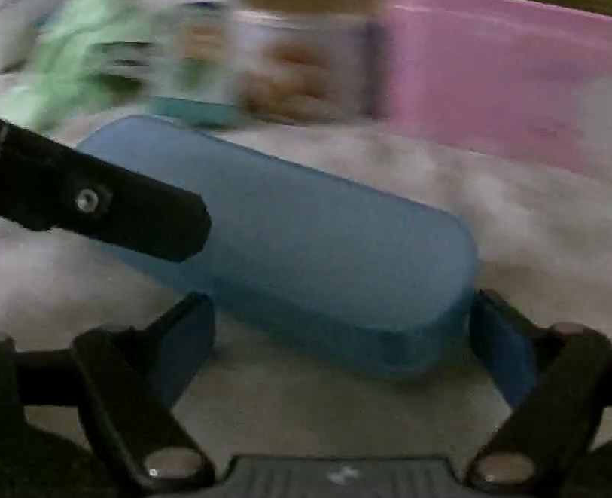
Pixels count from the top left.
Any idea how far the teal-edged pack at column 196, row 62 is from the blue pouch at column 294, row 243?
=> 18.4 cm
At what distance from the camera does the teal-edged pack at column 196, row 62 appear?
=> 27.1 cm
What's the range from the camera to the round can at column 306, row 66?
=> 24.1 cm
Does the green cloth at column 76, row 40 fall at a range of less than 60 cm from the camera?
=> yep
How much is the distance from the round can at column 306, row 66 to the green cloth at column 76, row 40?
=> 14.2 cm
Which one's nearer, the blue pouch at column 294, row 243 or the surface at column 542, row 417?
=> the surface at column 542, row 417
